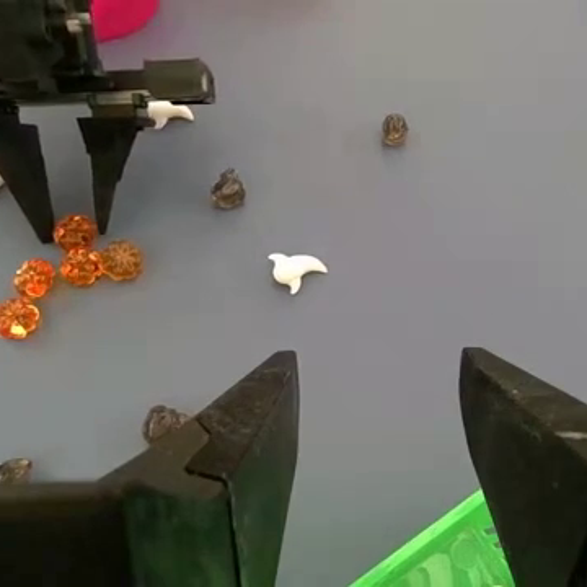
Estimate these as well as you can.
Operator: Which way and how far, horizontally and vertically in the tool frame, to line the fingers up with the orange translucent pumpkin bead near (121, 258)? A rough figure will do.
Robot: Aligning the claw with the orange translucent pumpkin bead near (121, 258) in the tool frame takes 13 centimeters to the left and 3 centimeters down.
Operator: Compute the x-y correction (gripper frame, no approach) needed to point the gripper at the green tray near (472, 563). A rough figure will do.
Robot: Relative to where the gripper currently aims, the green tray lies 6 centimeters to the right and 15 centimeters down.
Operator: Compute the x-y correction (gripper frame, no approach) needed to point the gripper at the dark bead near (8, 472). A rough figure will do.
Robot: Relative to where the gripper currently aims, the dark bead near (8, 472) lies 16 centimeters to the left and 11 centimeters down.
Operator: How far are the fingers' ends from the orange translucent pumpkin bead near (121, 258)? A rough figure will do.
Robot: The distance separating the orange translucent pumpkin bead near (121, 258) from the fingertips is 24 centimeters.
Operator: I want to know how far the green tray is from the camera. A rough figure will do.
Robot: The depth at the green tray is 25 centimeters.
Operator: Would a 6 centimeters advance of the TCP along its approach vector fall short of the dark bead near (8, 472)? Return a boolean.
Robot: True
